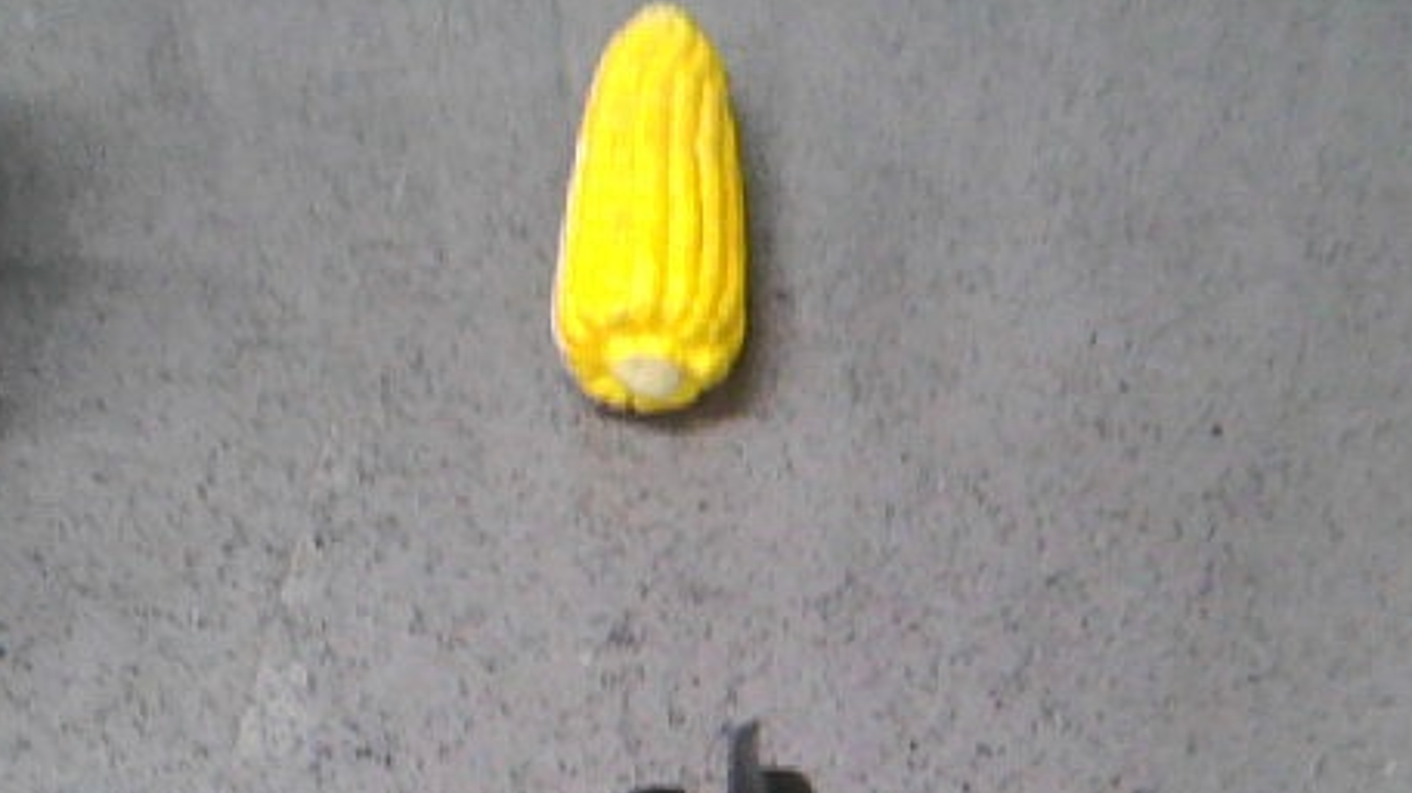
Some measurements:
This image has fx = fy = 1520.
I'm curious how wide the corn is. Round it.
0.05 meters
